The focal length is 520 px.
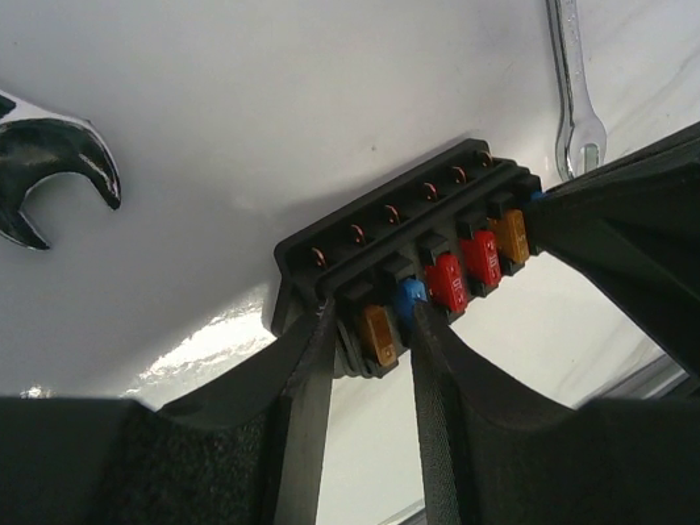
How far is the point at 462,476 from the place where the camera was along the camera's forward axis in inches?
2.97

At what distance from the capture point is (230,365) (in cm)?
16.5

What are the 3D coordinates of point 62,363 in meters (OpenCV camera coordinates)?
(-0.074, 0.026, 0.137)

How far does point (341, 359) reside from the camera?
0.165 meters

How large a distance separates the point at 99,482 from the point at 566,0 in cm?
24.3

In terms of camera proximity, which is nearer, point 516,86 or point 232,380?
point 232,380

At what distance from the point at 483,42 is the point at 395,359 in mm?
127

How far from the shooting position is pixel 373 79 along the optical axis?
0.557ft

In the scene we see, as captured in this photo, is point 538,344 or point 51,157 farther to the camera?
point 538,344

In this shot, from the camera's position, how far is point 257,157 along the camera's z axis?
6.04 inches

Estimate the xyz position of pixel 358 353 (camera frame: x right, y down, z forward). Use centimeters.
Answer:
(0.3, 2.7, 15.7)

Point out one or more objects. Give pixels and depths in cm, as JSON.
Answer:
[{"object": "fuse box", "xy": [405, 234], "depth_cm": 16.1}, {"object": "orange fuse", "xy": [376, 334], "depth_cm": 14.8}]

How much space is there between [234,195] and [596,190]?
0.106 meters

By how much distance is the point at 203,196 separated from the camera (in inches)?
5.79

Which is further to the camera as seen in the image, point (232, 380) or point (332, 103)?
point (332, 103)

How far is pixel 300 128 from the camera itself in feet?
0.522

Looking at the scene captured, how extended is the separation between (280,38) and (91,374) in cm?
10.7

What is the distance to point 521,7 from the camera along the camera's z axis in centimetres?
20.1
